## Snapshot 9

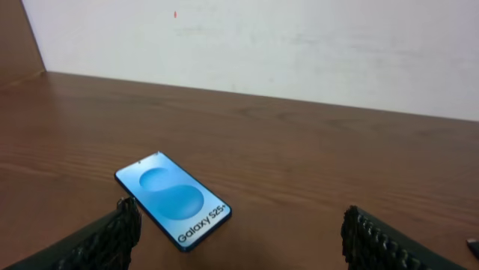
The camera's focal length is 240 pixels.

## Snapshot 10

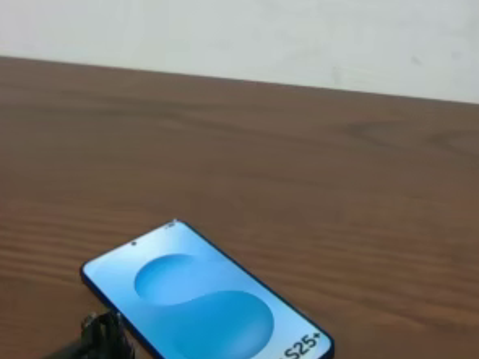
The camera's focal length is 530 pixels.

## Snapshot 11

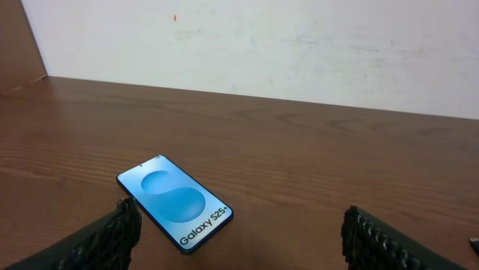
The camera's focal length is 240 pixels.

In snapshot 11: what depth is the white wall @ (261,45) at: about 549 mm
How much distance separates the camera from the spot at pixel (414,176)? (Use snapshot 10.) about 441 mm
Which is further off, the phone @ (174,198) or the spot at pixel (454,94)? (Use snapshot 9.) the spot at pixel (454,94)
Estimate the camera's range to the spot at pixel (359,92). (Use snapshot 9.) about 589 mm
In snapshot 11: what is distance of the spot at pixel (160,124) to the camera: about 467 mm
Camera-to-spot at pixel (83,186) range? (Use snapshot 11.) about 320 mm
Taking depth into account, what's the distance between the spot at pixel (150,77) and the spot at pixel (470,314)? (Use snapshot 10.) about 458 mm
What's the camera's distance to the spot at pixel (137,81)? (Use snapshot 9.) about 616 mm
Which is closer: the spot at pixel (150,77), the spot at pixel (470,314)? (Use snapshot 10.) the spot at pixel (470,314)
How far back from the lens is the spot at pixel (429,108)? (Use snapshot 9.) about 597 mm
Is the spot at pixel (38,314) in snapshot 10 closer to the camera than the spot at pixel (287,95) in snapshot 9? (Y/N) Y
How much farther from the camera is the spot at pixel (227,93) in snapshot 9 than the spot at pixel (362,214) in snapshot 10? 208 mm
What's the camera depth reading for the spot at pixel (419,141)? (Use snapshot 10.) about 492 mm
